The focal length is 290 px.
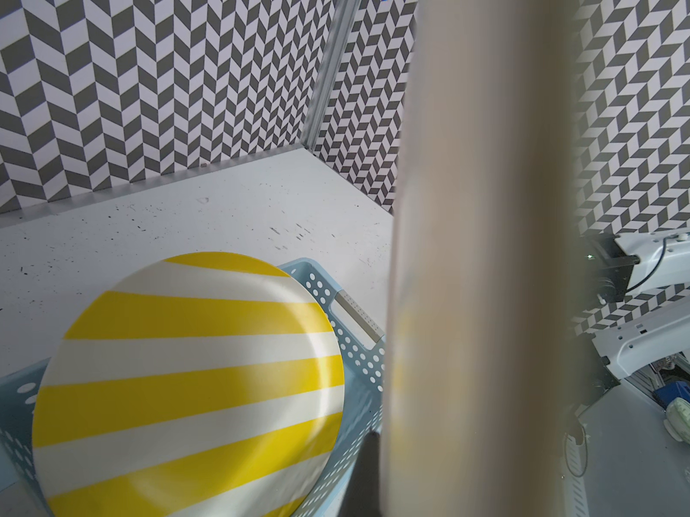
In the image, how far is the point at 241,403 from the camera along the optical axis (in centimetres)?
24.4

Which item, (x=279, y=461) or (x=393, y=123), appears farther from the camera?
(x=393, y=123)

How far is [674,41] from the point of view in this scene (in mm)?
432

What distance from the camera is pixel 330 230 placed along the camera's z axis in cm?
61.9

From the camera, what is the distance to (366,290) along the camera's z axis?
534 millimetres

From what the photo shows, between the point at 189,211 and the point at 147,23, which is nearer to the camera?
the point at 147,23

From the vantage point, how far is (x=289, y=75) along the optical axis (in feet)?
2.082

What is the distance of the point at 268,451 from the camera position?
238 millimetres

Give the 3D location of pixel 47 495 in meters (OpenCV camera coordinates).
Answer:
(-0.169, 0.126, 0.175)

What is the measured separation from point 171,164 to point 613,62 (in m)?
0.776

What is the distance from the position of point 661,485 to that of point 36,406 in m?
0.870

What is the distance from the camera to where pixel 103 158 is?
1.436 feet

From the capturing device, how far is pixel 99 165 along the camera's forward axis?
1.439 ft

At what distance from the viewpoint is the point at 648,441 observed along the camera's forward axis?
0.530m

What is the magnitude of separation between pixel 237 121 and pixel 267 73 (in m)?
0.102

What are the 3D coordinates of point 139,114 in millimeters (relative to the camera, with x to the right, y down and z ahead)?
(-286, -189, 442)

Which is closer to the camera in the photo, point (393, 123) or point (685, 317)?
point (685, 317)

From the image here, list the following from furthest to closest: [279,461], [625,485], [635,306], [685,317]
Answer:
[635,306] → [625,485] → [685,317] → [279,461]

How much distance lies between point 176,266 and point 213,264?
0.028 metres

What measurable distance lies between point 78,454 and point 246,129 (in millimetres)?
566

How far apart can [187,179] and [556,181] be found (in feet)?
1.951

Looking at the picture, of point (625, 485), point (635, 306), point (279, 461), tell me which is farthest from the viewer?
point (635, 306)

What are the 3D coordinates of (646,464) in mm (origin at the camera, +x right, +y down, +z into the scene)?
(569, 365, 485)
